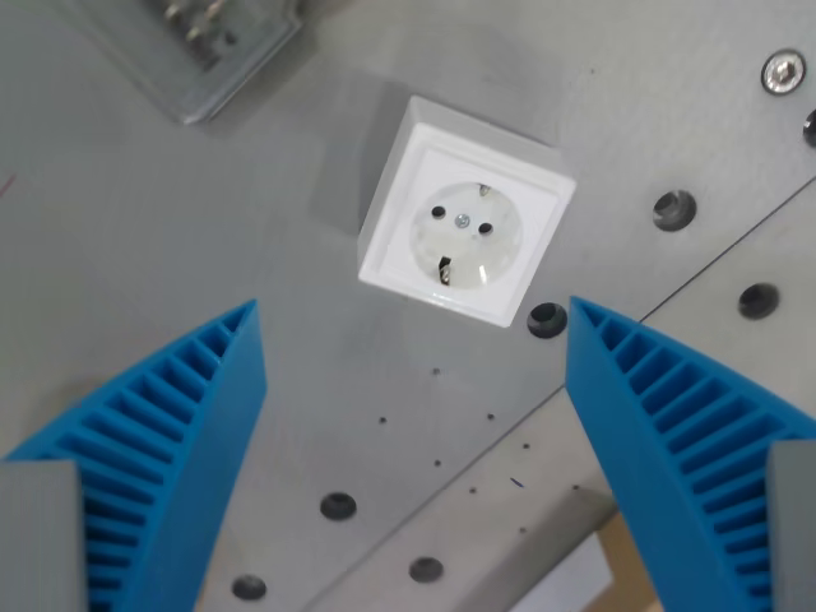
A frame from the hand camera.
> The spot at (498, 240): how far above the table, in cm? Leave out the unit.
4.0
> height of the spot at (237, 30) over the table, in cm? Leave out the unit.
1.6
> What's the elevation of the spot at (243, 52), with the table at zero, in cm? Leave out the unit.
1.5
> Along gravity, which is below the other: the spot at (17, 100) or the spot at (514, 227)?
spot at (17, 100)
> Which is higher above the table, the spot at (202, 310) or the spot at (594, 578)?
spot at (594, 578)
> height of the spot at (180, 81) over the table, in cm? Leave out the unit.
1.7
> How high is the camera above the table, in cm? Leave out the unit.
31.0
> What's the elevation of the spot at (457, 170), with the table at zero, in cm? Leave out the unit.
4.9
